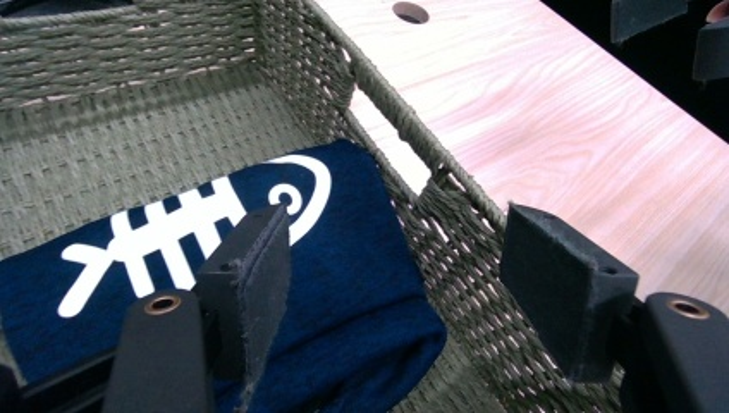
Q: Which has the larger distance to the camera, pixel [695, 317] or pixel [370, 110]?
A: pixel [370, 110]
Q: Which has the larger distance to the camera, pixel [191, 145] or pixel [401, 355]?
A: pixel [191, 145]
Q: Which has the larger distance to the camera, pixel [88, 226] or pixel [544, 229]?
A: pixel [88, 226]
Q: How far back from the lens is pixel [93, 314] (centimeters)?
A: 17.6 cm
Q: I need the actual distance from pixel [191, 145] to pixel [544, 229], not the on-screen one. Use centimeters.
A: 28.6 cm
